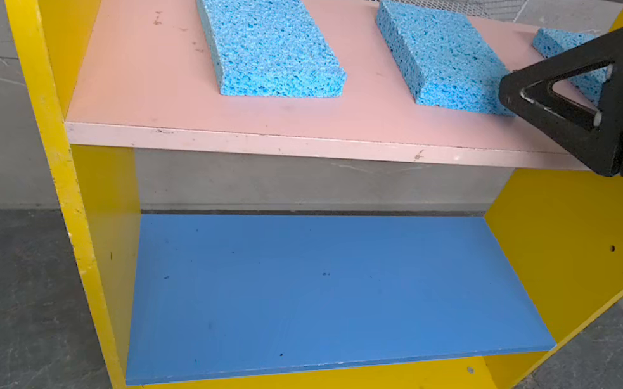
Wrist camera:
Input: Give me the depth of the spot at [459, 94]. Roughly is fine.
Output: 29 centimetres
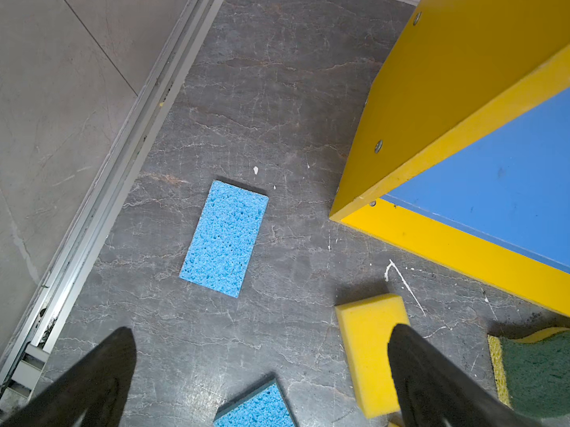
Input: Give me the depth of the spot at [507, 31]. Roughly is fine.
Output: 10 centimetres
